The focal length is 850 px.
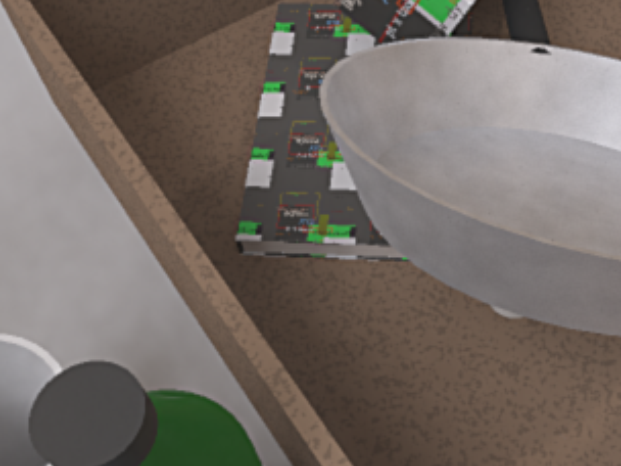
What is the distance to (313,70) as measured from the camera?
0.55 m

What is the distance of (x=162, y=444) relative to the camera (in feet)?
0.80

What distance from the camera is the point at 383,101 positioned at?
0.43 meters

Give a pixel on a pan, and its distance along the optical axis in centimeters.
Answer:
(585, 178), 42.5 centimeters

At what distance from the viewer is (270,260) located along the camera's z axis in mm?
496

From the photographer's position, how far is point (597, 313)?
0.30m
